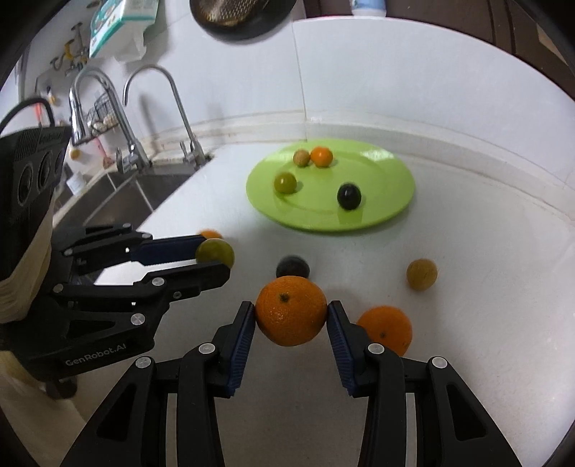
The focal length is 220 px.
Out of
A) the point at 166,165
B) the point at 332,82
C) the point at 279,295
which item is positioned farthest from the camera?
the point at 166,165

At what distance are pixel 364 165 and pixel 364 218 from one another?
0.424ft

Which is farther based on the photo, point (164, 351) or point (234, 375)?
point (164, 351)

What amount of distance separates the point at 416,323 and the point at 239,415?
0.151 meters

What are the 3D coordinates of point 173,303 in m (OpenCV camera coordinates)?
(-0.117, 0.057, 0.195)

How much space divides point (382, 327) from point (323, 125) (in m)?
0.355

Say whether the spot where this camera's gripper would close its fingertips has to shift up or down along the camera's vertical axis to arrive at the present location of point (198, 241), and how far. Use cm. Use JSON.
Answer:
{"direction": "up", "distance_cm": 4.0}

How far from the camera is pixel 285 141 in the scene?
0.409m

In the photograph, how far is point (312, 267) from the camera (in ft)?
0.664

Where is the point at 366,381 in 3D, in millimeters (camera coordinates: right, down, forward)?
(25, 45, 61)

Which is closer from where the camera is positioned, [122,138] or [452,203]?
[452,203]

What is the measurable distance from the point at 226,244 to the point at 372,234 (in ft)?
0.487

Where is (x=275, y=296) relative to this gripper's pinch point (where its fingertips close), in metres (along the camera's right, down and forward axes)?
(-0.009, -0.012, -0.022)

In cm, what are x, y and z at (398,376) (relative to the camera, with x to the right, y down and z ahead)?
(3.4, 4.2, 5.6)

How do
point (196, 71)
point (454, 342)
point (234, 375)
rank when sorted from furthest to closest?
1. point (196, 71)
2. point (454, 342)
3. point (234, 375)

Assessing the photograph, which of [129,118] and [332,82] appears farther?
[129,118]

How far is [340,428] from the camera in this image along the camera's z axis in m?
0.108

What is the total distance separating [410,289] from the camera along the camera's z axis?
0.170 meters

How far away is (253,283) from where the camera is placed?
0.199m

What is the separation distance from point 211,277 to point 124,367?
0.503 ft

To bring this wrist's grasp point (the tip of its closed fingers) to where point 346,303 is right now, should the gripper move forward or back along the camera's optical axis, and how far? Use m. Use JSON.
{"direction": "forward", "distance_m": 0.044}

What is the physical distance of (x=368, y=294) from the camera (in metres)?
0.175

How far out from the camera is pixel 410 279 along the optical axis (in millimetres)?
163

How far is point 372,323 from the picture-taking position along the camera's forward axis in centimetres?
12.7

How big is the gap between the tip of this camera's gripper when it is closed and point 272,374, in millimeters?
60

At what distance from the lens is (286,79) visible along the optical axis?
12.53 inches

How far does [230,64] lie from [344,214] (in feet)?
1.269
